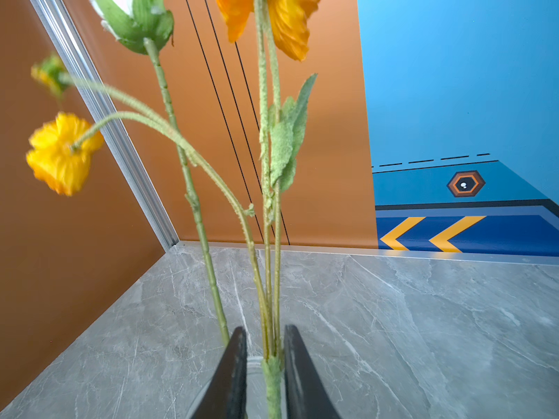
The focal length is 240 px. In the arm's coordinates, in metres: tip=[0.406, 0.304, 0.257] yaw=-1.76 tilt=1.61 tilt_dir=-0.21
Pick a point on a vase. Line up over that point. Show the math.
Vase: at (256, 387)
Going straight down, the gripper lands: below the image
Error right in the image ≈ -0.082 m
Error up in the image ≈ 0.128 m
Image right, in the arm's axes = (cos(yaw), sin(yaw)) = (cos(-1.76), sin(-1.76)) = (-0.188, -0.982)
Image up, in the arm's axes = (-sin(yaw), cos(yaw)) = (0.982, -0.188)
Move = error right × image right + error up × image up = -0.082 × (-0.188, -0.982) + 0.128 × (0.982, -0.188) = (0.141, 0.056) m
Target = tip + move = (0.406, 0.304) + (0.141, 0.056) = (0.547, 0.360) m
Length of the move = √(0.141² + 0.056²) = 0.152 m
Lined up to begin with (within 0.02 m)? 0.152 ≥ 0.02, so no
